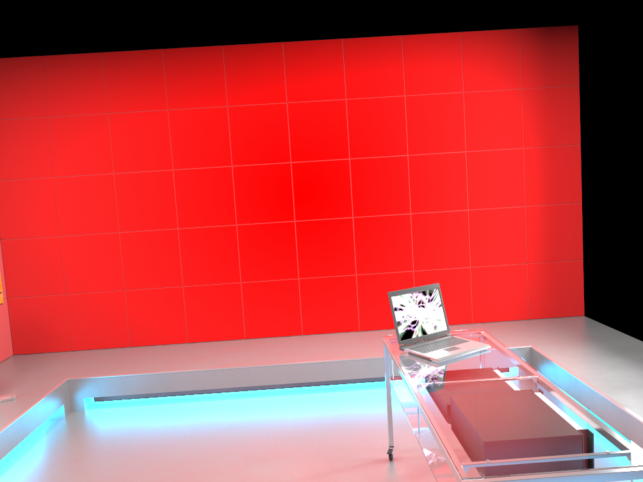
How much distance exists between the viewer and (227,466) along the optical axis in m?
3.16

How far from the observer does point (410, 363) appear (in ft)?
8.43

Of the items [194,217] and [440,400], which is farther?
[194,217]

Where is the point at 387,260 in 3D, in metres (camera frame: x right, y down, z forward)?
(0.57, 0.17, 4.92)

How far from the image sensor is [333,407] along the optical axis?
3.92 metres

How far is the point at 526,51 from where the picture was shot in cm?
481

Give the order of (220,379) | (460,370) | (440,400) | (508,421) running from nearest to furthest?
(508,421) → (440,400) → (460,370) → (220,379)

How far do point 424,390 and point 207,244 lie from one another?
303 cm

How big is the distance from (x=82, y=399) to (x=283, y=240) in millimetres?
1974

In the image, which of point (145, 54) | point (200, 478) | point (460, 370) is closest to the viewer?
point (460, 370)

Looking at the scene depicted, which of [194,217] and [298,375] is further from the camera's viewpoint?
[194,217]

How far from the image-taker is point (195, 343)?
4908 mm

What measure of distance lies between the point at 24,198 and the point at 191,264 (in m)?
1.50

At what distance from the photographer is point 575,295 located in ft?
16.4

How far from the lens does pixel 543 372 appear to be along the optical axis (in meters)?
4.00

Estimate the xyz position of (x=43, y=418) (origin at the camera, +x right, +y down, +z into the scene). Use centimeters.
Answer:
(-182, 117, 372)

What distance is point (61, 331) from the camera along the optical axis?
4.88 meters

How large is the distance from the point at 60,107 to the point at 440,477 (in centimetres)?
425

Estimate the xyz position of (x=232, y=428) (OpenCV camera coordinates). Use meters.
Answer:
(-0.57, 1.21, 3.67)

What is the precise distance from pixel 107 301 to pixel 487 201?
133 inches

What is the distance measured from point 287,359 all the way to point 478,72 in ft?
9.39

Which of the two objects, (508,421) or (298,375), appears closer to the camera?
(508,421)

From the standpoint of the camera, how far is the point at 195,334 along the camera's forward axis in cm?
492
